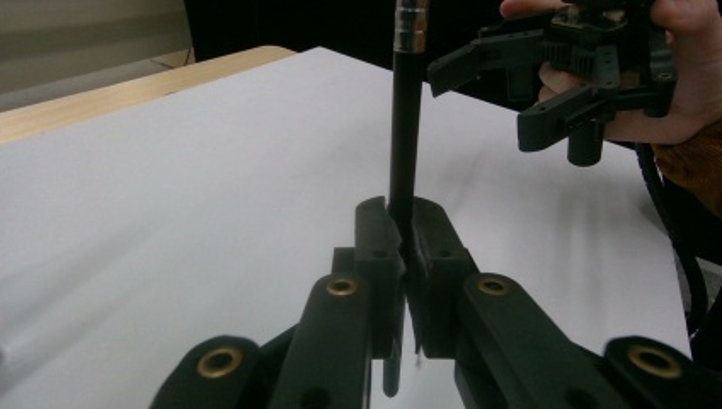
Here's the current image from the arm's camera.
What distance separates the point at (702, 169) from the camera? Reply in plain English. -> I'd say 27.1 centimeters.
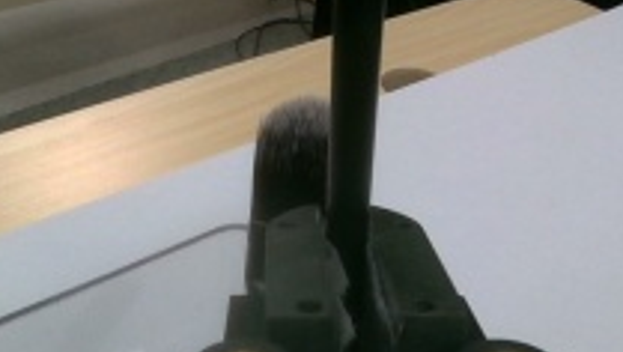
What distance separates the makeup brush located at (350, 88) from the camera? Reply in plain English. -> I'd say 8.8 centimeters.
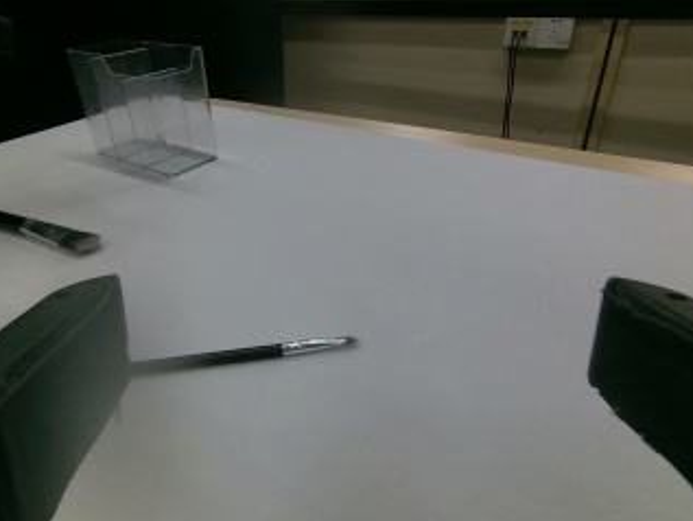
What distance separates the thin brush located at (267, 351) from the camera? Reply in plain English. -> I'd say 22.2 centimeters.
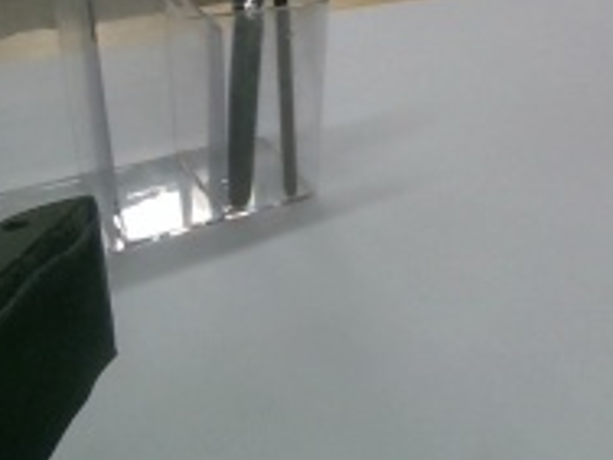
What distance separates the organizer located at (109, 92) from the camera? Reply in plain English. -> I'd say 22.6 centimeters.
